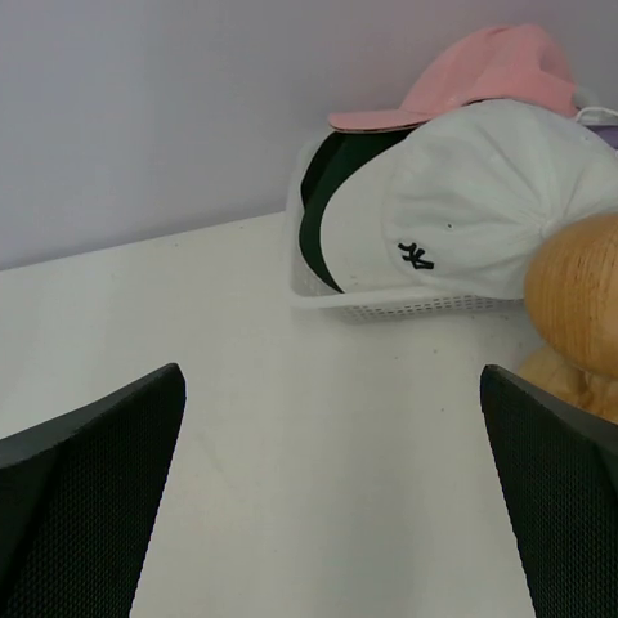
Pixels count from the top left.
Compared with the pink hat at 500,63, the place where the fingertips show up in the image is lower.
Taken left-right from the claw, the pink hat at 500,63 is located 0.141 m to the right.
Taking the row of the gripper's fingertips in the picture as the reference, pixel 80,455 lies below it.
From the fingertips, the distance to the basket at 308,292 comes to 0.392 m.
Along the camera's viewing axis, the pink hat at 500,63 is 0.432 m out.
